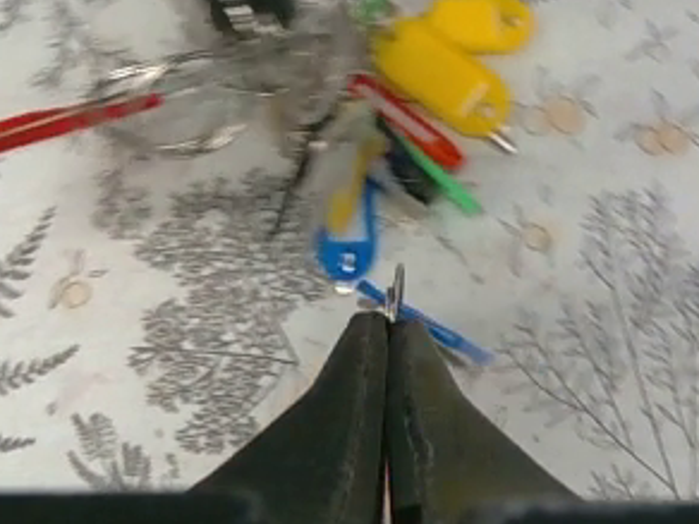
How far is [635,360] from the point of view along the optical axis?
0.28 meters

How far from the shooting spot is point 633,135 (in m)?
0.30

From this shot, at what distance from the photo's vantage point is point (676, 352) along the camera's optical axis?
28.2 centimetres

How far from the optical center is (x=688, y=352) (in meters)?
0.28

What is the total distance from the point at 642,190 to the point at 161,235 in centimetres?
15.0

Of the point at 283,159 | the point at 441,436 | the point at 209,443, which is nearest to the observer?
the point at 441,436

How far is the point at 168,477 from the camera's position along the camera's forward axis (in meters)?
0.27

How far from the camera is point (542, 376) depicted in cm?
27.9

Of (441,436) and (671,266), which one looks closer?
(441,436)

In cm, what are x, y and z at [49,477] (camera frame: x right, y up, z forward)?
(-8.3, -6.0, 26.6)

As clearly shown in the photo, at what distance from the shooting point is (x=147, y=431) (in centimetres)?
27.0

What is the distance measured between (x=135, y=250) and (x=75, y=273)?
1.8cm

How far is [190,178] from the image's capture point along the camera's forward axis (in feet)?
0.94

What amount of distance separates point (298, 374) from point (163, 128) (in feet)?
0.28

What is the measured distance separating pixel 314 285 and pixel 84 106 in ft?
0.29

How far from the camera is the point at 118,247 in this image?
0.28 meters

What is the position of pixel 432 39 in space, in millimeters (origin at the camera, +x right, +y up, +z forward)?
(26, 71, 296)

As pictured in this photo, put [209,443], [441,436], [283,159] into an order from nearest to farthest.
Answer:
1. [441,436]
2. [209,443]
3. [283,159]

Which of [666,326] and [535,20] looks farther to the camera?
[535,20]

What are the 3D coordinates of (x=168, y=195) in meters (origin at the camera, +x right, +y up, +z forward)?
(-0.054, 0.020, 0.286)

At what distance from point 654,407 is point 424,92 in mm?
119

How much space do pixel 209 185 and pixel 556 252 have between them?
0.11m
